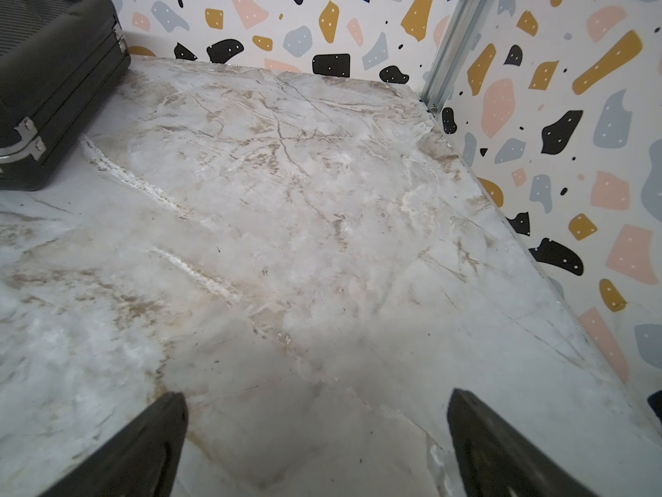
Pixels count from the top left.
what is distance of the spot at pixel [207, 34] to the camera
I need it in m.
0.348
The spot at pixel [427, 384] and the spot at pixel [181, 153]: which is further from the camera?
spot at pixel [181, 153]
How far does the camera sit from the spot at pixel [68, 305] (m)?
0.149
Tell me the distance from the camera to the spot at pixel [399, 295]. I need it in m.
0.199
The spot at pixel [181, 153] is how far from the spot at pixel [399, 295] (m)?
0.213
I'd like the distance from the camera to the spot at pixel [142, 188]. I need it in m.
0.207
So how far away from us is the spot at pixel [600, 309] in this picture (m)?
0.264
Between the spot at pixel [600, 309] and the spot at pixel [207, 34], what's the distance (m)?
0.514
